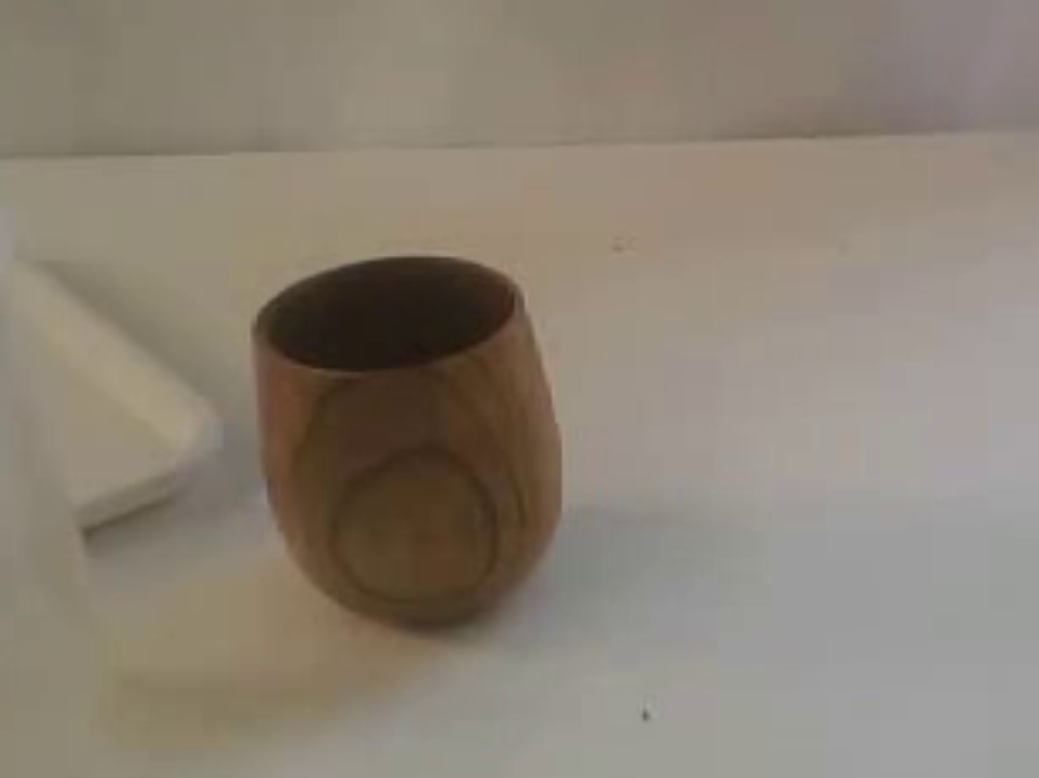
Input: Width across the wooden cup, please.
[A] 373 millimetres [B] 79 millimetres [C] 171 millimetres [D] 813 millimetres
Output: [B] 79 millimetres
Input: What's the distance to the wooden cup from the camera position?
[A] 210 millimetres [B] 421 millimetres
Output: [B] 421 millimetres
